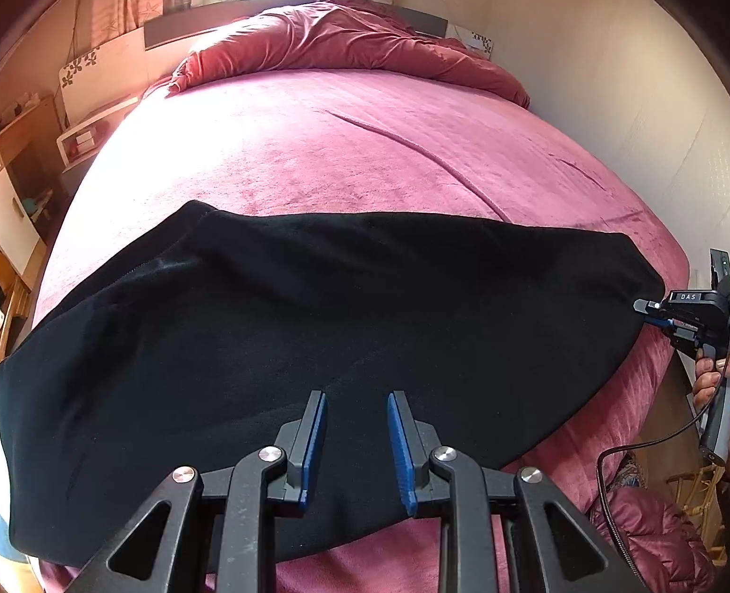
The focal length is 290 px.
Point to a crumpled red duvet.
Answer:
(344,39)

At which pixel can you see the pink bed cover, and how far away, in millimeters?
(316, 147), 339 millimeters

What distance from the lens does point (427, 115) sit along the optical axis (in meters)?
0.508

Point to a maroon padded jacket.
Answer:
(646, 534)

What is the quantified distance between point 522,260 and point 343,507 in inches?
9.24

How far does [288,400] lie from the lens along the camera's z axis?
0.481 feet

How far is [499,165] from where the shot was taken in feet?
1.323

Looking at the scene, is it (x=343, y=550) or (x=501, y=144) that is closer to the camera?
(x=343, y=550)

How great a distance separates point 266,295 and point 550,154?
74.4cm

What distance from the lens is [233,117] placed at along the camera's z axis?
410 millimetres

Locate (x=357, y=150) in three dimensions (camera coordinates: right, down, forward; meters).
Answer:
(-0.009, -0.192, 0.346)

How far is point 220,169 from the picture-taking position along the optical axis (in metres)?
0.293

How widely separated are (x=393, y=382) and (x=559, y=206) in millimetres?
407

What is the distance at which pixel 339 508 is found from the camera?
11.3 centimetres

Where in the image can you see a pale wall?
(646, 110)

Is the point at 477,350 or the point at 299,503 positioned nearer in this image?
the point at 299,503

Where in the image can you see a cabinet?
[14,180]

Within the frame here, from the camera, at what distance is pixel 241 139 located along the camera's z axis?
13.65 inches

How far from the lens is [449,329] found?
19.0 centimetres

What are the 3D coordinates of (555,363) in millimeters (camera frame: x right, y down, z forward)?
(148, 49, 185)

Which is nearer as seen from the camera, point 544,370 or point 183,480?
point 183,480
